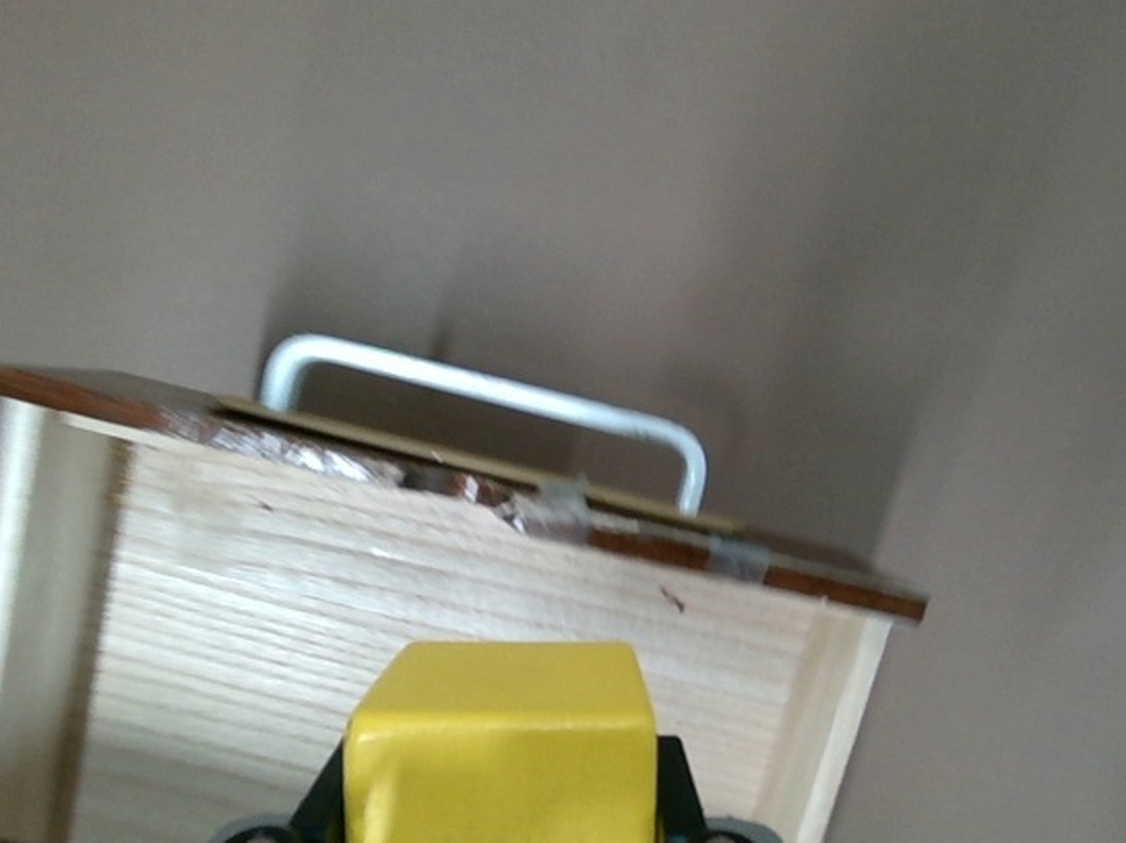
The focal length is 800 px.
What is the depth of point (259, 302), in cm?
43.2
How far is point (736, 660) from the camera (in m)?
0.35
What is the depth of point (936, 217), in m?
0.42
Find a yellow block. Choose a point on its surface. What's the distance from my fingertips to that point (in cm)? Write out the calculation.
Where the fingertips would meet: at (516, 779), depth ≈ 16.4 cm
Yellow block: at (496, 759), depth ≈ 12.8 cm
Forward = object depth - fingertip depth = 12.8 - 16.4 = -3.6 cm
Right of the fingertips ≈ -0.1 cm
Down from the fingertips ≈ -1.6 cm
Total distance = √(forward² + right² + down²) = √((-3.6)² + (-0.1)² + (-1.6)²) = 3.9 cm
